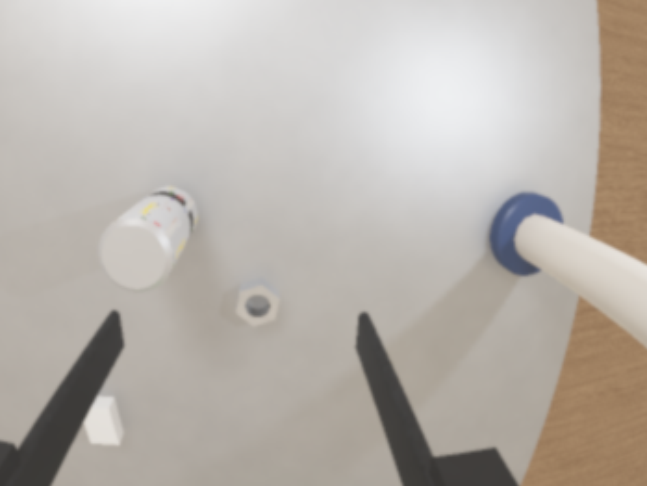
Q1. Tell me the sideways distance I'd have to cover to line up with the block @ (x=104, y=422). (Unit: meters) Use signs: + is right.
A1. -0.176

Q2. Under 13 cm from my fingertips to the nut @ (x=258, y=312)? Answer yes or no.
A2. No.

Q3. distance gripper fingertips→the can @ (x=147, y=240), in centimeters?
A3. 15.3

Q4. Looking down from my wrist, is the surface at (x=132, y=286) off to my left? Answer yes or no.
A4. Yes.

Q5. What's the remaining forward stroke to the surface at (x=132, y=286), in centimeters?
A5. 13.6

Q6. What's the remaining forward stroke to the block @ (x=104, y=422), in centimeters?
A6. 24.2

